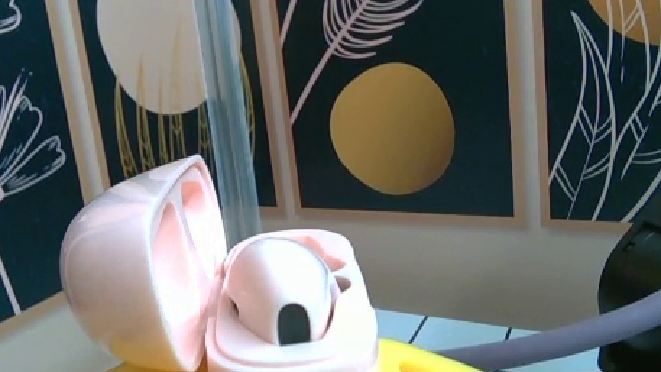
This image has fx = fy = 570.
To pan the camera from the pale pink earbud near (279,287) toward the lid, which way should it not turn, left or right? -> right
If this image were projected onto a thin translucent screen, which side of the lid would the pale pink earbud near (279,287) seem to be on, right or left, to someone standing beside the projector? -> right
